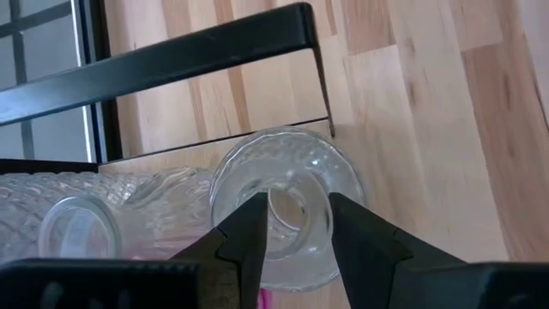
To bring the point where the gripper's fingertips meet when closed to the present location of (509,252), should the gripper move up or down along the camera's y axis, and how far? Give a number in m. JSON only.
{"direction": "down", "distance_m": 0.051}

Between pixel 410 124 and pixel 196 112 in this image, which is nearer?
pixel 410 124

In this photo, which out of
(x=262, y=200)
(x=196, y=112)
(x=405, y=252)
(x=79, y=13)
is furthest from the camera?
(x=79, y=13)

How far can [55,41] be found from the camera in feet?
1.17

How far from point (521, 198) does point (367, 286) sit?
20.3 cm

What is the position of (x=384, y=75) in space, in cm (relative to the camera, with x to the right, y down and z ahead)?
(9.0, -6.7, 22.8)

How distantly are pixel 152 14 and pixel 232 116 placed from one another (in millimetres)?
142

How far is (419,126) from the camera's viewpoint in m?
0.22

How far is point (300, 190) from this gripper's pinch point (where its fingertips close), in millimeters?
12

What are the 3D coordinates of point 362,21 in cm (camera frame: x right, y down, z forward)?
(7.3, -11.5, 23.4)

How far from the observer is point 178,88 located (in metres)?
0.27

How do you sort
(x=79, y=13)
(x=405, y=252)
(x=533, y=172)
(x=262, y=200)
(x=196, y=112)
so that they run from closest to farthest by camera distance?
(x=405, y=252)
(x=262, y=200)
(x=533, y=172)
(x=196, y=112)
(x=79, y=13)

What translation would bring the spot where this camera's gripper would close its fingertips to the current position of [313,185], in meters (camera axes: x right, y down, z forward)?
(0.006, -0.007, 0.011)

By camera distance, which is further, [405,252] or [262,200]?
[262,200]

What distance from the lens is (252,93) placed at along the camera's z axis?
0.835ft

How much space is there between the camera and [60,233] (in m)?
0.11

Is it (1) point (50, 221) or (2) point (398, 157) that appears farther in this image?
(2) point (398, 157)

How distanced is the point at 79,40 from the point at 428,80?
0.34m

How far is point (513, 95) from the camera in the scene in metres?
0.21

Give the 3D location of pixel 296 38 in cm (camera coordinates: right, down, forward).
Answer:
(0.5, -2.7, 6.2)

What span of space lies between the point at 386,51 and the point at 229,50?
0.20 m

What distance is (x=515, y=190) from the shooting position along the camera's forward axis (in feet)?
0.67

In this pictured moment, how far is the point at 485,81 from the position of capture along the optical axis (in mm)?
210

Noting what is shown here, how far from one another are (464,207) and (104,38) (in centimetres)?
37.5

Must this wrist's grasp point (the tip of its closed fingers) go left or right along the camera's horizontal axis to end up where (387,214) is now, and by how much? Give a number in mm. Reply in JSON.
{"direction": "right", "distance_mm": 80}

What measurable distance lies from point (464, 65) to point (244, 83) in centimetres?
18.1

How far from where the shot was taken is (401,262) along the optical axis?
5.8cm
